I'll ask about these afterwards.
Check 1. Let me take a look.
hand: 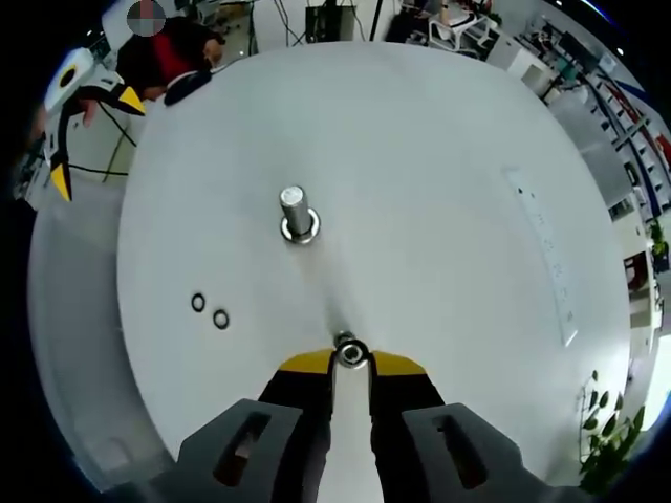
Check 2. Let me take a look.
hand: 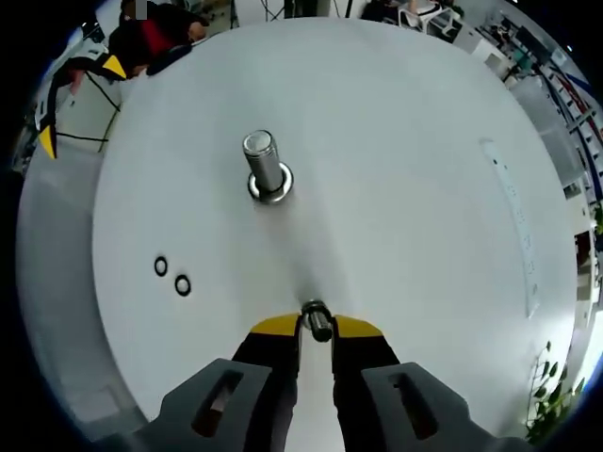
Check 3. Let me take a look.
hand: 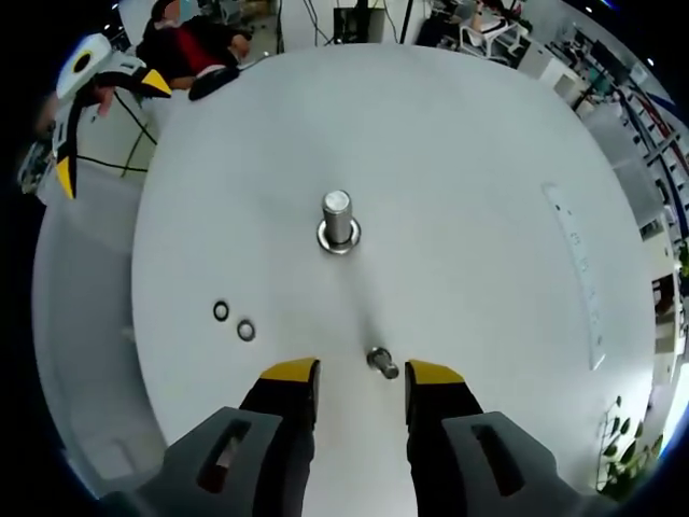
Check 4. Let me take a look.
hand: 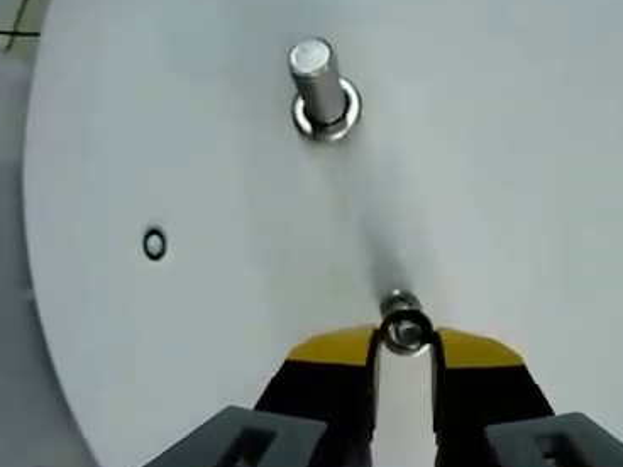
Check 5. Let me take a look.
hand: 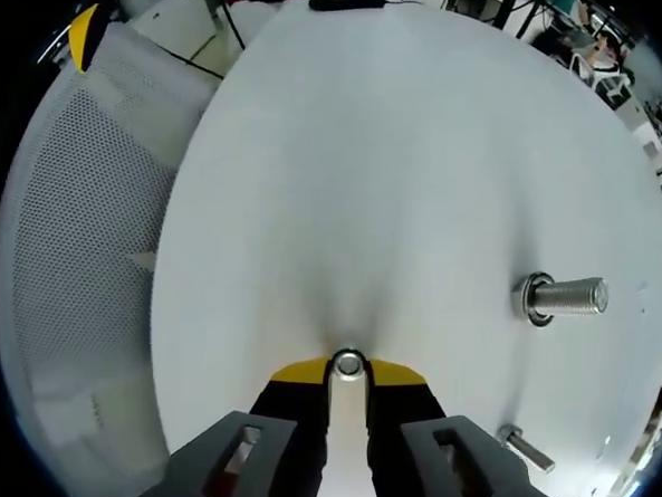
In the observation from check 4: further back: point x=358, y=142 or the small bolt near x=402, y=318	Point x=358, y=142.
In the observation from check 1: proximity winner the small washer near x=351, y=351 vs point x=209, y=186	The small washer near x=351, y=351.
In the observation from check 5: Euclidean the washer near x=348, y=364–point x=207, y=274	10.2 cm.
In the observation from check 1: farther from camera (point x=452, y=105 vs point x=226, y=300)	Point x=452, y=105.
